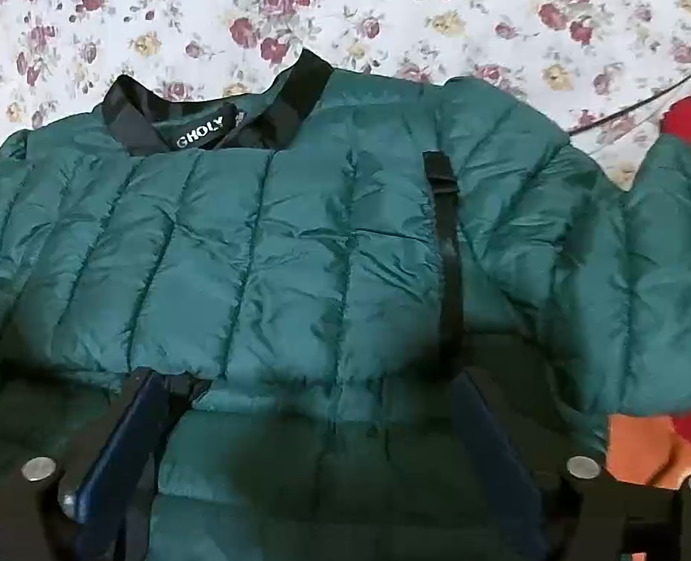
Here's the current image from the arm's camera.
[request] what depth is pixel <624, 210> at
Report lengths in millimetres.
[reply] 203 mm
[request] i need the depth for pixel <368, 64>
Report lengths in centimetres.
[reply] 32.4 cm
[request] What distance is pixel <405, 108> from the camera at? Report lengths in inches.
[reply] 11.0 in
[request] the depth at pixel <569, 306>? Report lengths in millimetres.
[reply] 191 mm
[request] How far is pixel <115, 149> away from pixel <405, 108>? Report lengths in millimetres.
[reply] 211 mm
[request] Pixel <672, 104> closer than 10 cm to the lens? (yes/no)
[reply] no
